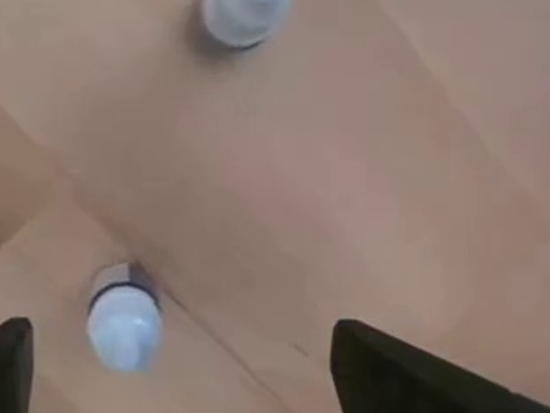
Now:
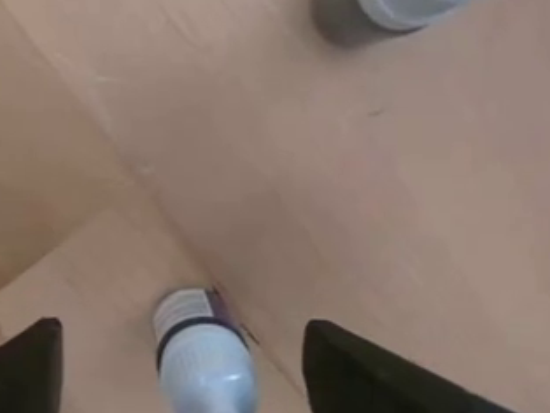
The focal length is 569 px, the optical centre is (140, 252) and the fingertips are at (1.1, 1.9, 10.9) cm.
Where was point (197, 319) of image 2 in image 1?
[116, 284]
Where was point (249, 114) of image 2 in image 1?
[149, 118]
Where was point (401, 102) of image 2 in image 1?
[266, 97]
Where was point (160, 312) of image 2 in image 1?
[97, 284]
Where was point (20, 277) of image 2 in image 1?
out of view
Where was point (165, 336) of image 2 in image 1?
[93, 299]
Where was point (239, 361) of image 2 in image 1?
[147, 311]
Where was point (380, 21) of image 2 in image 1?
[228, 41]
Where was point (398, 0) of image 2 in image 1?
[229, 28]
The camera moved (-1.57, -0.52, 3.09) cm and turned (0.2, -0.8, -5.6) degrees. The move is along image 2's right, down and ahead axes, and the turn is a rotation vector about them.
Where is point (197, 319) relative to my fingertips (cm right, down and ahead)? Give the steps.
Match in image 1: (116, 284)
Lens distortion: small
Corrected for the turn = (116, 284) rotated by (-0.2, 0.8, 5.6) degrees = (121, 284)
Shift in x = 121 - 197 = -76 px
Pixels from centre = 121 - 140 = -19 px
Depth = (focal length * move right - pixels from centre * move ahead) / shift = (569 * (-1.57) - (-19) * 3.09) / (-76) = (-893.33 - (-58.71)) / (-76) = -834.62 / (-76) = 11.0 cm
Right of the camera = (x - centre x) * depth / focal length = (197 - 140) * 11.0 / 569 = 1.1 cm
Down from the camera = (y - centre y) * depth / focal length = (319 - 252) * 11.0 / 569 = 1.3 cm
Offset = (right, down, depth) - fingertips = (1.1, 1.3, 11.0) - (1.1, 1.9, 10.9) = (0.0, -0.6, 0.1) cm
Is that point where the fingertips would close? yes
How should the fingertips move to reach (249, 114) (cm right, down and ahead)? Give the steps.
Match in image 1: (149, 118)
Lens distortion: small
Corrected for the turn = (149, 118) rotated by (-0.2, 0.8, 5.6) degrees = (170, 122)
Shift in x = 170 - 249 = -79 px
Pixels from centre = 170 - 140 = 30 px
Depth = (focal length * move right - pixels from centre * move ahead) / shift = (569 * (-1.57) - 30 * 3.09) / (-79) = (-893.33 - 92.7) / (-79) = -986.03 / (-79) = 12.5 cm
Right of the camera = (x - centre x) * depth / focal length = (249 - 140) * 12.5 / 569 = 2.4 cm
Down from the camera = (y - centre y) * depth / focal length = (114 - 252) * 12.5 / 569 = -3.0 cm
Offset = (right, down, depth) - fingertips = (2.4, -3.0, 12.5) - (1.1, 1.9, 10.9) = (1.3, -4.9, 1.6) cm
Is that point where the fingertips would close? no
